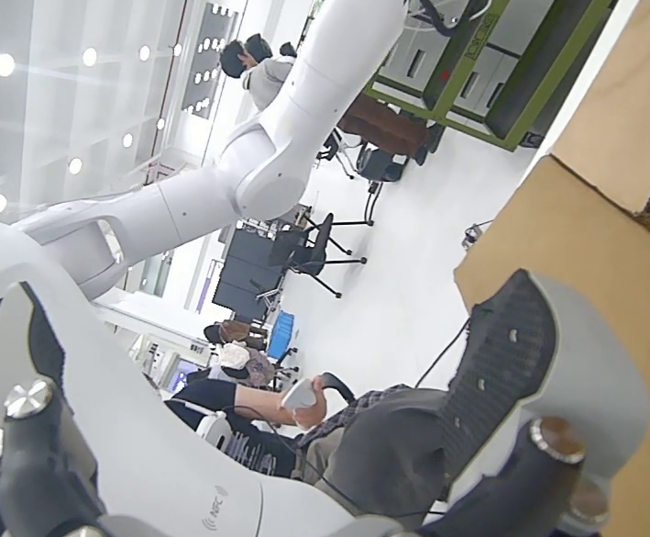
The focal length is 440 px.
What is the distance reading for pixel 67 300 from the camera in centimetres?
34.5

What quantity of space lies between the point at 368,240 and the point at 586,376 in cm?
378.6

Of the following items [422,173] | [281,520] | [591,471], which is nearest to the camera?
[591,471]

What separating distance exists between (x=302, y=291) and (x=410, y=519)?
4235mm

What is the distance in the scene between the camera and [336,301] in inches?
161.98

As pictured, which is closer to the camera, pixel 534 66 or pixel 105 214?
pixel 105 214

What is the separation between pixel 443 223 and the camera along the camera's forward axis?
8.279 ft

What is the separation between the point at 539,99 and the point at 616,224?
157.2 cm

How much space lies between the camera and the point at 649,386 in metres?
0.19

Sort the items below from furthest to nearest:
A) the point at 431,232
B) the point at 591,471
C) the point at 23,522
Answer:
the point at 431,232, the point at 591,471, the point at 23,522

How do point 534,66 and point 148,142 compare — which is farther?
point 148,142

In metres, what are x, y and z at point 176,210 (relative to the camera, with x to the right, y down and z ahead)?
(-0.194, -0.070, 0.536)

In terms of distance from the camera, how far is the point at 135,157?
5.86 meters

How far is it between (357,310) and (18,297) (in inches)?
131.53

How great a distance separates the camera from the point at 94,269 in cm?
49.9

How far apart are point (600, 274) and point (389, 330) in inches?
96.19

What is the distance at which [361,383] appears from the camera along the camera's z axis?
106.76 inches

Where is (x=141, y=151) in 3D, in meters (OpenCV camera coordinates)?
(-2.661, -1.631, 5.914)

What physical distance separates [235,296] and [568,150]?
4521 mm

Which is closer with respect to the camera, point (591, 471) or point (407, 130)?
point (591, 471)

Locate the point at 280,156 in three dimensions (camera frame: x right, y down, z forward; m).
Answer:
(-0.060, -0.131, 0.522)

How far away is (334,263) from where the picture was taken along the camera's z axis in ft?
13.64

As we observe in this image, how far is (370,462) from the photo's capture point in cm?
82.1
